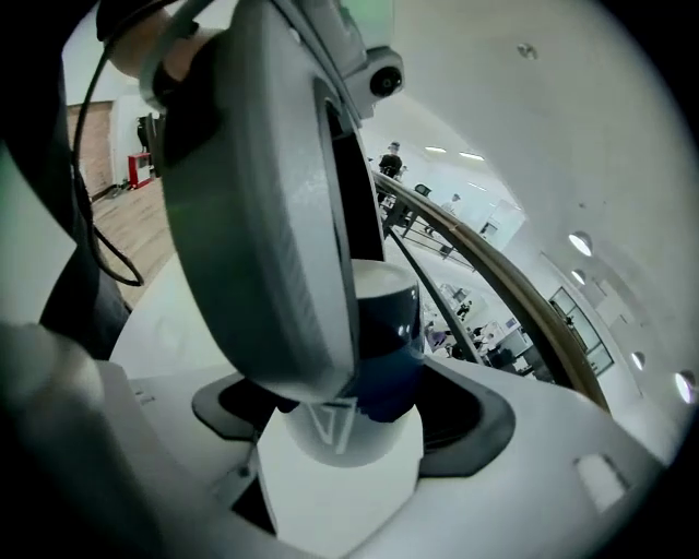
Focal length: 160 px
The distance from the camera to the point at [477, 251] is forty centimetres.
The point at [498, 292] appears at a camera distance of thirty-four centimetres.
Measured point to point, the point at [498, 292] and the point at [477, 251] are thirteen centimetres apart.
